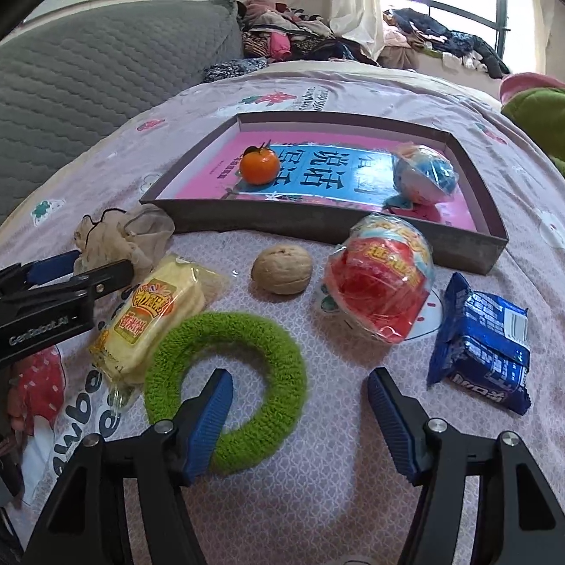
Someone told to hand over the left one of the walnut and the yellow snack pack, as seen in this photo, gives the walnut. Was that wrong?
yes
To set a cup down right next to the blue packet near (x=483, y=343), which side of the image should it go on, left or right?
right
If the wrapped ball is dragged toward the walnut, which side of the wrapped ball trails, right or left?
right
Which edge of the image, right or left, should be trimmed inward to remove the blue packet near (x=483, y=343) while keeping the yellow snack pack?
right
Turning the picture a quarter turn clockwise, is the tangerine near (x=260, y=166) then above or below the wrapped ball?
above
